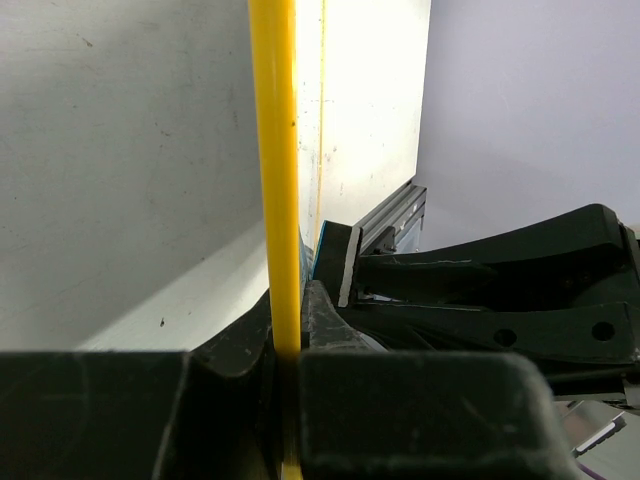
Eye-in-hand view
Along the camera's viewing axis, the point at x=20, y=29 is 15.1 centimeters out.
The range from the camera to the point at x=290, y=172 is 6.1 centimeters.
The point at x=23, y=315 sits 17.3 centimeters from the camera.
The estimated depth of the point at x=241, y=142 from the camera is 27.7 centimeters.
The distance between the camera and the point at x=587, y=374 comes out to 14.8 centimeters.
